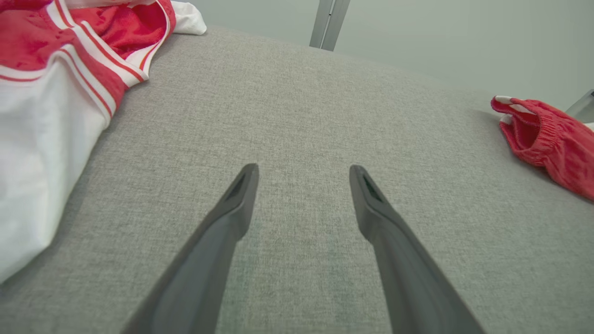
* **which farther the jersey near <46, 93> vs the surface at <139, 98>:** the surface at <139, 98>
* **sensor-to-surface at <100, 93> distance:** 0.143m
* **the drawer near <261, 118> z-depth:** not in frame
